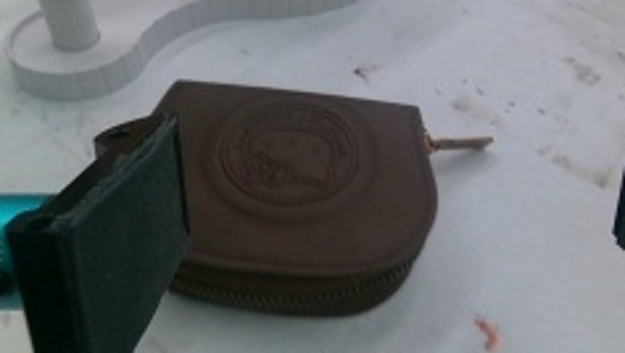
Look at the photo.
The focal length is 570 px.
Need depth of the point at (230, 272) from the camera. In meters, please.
0.175 m
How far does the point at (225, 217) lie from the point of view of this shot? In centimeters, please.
18.4 cm
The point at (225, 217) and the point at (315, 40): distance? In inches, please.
5.4 in
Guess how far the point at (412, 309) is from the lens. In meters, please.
0.195 m
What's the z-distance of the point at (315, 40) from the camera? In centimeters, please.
29.1 cm
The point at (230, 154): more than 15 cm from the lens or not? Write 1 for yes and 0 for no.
1
